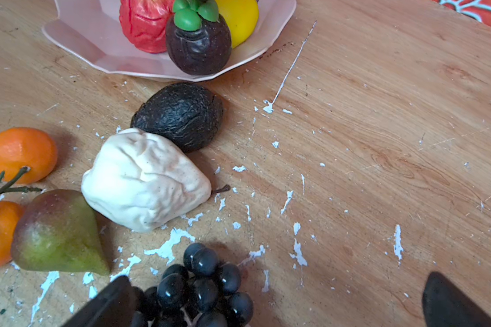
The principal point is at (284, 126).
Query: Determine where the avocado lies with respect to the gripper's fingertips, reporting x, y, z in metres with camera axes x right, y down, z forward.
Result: (-0.082, -0.053, 0.153)
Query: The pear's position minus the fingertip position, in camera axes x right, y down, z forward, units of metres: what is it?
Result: (-0.143, 0.018, 0.095)
